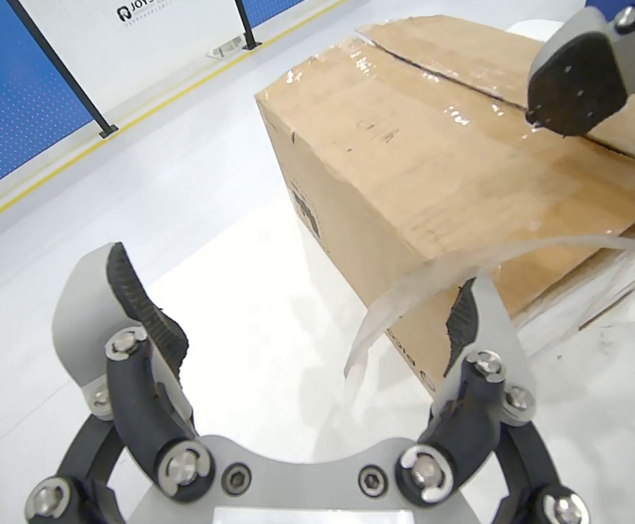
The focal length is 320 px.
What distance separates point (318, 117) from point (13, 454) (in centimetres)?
138.3

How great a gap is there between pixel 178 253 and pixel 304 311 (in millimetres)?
1140

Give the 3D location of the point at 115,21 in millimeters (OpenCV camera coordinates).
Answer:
(-1353, -1615, 1977)

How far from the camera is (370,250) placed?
0.227 metres

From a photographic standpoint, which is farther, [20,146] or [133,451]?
[20,146]

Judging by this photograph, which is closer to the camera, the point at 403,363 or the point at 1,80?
the point at 403,363

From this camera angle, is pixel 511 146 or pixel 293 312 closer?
pixel 511 146

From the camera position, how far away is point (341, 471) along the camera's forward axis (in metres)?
0.061

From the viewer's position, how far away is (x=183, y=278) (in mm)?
403

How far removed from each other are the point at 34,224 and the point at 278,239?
83.66 inches

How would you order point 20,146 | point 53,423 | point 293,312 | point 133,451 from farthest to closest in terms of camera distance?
1. point 20,146
2. point 53,423
3. point 293,312
4. point 133,451

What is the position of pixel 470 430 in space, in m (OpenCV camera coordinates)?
(0.032, 0.036, 0.069)

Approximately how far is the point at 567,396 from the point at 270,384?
24.5 centimetres

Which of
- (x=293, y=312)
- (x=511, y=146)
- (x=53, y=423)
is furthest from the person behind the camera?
(x=53, y=423)

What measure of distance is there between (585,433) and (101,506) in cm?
30.8

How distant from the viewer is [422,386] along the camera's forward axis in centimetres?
27.8

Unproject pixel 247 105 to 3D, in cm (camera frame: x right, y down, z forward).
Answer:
(-45.5, -102.8, 206.9)

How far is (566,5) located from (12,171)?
12.883ft

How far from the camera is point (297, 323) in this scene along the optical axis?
0.336 m

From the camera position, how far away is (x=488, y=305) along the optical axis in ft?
0.333

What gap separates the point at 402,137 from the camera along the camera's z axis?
0.744 feet

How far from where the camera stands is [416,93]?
0.253 meters

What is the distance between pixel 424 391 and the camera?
0.276 meters
